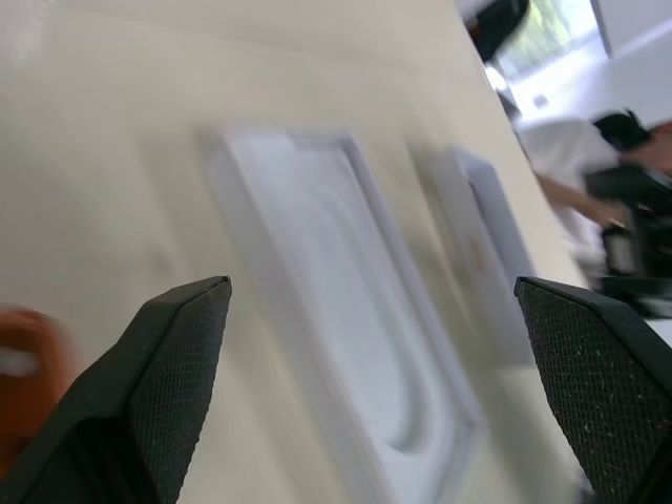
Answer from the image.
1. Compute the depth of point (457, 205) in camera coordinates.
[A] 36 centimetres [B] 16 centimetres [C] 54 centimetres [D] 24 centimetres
[A]
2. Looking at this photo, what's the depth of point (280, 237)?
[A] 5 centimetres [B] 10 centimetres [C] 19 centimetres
[C]
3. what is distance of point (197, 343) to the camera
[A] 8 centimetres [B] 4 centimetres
[A]
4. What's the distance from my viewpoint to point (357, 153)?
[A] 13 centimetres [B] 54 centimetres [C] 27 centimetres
[C]
